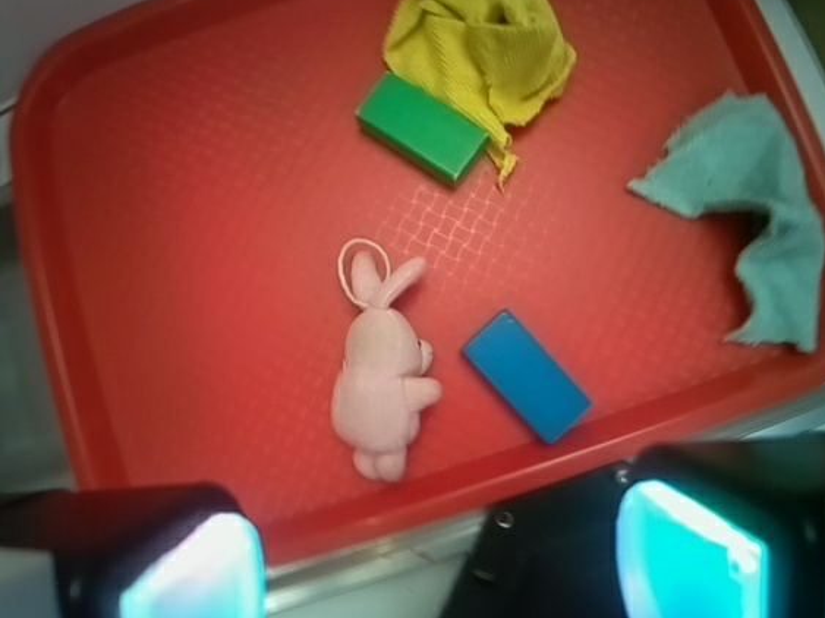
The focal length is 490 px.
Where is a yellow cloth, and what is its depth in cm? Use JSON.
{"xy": [476, 43], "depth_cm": 21.3}
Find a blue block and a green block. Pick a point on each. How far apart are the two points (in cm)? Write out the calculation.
Blue block: at (506, 355), depth: about 22.4 cm
Green block: at (428, 132), depth: about 22.7 cm
Gap across the image: about 11.1 cm
Depth gap = 22.7 - 22.4 = 0.3 cm
Distance = sqrt(gap across the image^2 + depth gap^2) = sqrt(11.1^2 + 0.3^2) = 11.1 cm
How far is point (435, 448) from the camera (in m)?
0.23
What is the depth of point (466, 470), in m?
0.23
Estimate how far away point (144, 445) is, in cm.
23.2
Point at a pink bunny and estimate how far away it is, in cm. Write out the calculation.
Pixel: (383, 391)
Opposite edges: (382, 479), (393, 273)
Apparent size = sqrt((393 - 382)^2 + (479 - 273)^2) = 206 px
Physical size: about 9.2 cm
Distance from the camera = focal length * physical size / apparent size = 490 * 9.2 / 206 = 21.9 cm
